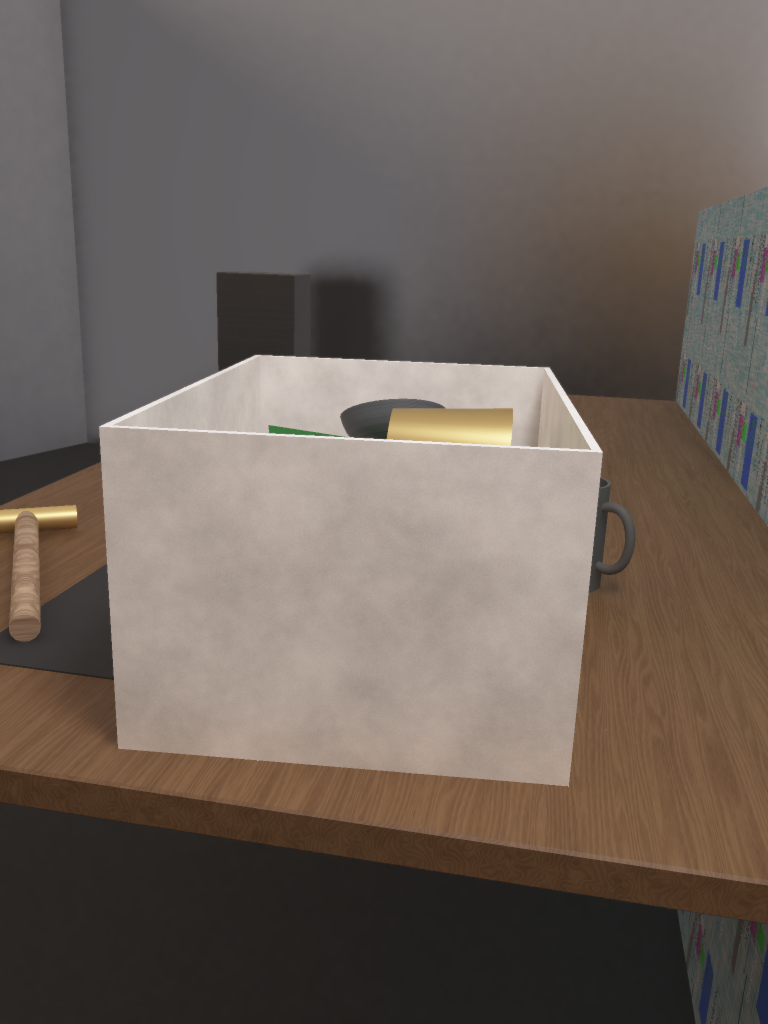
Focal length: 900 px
[request] Is the spot at pixel (41, 509) or the hammer at pixel (28, 562) the nearer one?
[reply] hammer at pixel (28, 562)
[request] how far away is the spot at pixel (118, 393) from the camera in this shot
Give it in inches. Round it. Number only.
[reply] 191
[request] How far from the hammer at pixel (28, 562) is the spot at pixel (41, 509)? Give it in inches. Round it. Number only.
[reply] 7
[request] The spot at pixel (343, 747) and the spot at pixel (754, 382): which is further from the camera?
[reply] spot at pixel (754, 382)
